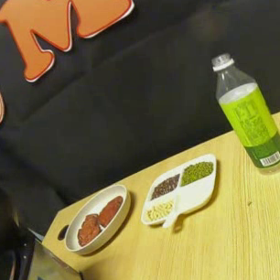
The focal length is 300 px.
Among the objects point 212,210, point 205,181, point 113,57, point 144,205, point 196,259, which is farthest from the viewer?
point 113,57

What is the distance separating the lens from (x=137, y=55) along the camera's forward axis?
62.7 cm

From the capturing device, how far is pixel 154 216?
489 millimetres

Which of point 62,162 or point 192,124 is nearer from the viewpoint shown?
point 192,124

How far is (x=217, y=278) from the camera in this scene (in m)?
0.293

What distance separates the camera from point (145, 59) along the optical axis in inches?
24.68

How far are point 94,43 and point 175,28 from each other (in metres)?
0.193

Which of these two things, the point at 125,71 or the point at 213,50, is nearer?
the point at 213,50

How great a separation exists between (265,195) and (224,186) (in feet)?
0.302

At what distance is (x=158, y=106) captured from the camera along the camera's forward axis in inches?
26.49

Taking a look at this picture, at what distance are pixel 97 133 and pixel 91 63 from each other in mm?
198

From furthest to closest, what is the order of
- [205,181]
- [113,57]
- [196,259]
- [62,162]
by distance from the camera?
1. [62,162]
2. [113,57]
3. [205,181]
4. [196,259]

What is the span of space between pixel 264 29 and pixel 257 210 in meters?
0.394

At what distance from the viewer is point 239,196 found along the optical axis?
395 mm

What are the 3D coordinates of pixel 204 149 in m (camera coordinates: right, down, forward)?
(0.138, 0.024, 0.610)

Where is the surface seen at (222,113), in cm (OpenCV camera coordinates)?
(18.0, -6.5, 63.0)

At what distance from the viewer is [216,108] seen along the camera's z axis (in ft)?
2.061

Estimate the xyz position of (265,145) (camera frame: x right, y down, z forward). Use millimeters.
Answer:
(170, 9, 370)

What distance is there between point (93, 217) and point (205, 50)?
1.537 feet

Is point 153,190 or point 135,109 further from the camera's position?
point 135,109

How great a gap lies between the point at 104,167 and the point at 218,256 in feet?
1.777

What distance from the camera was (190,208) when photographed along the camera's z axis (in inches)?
17.07

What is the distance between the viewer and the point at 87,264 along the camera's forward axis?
0.548 meters
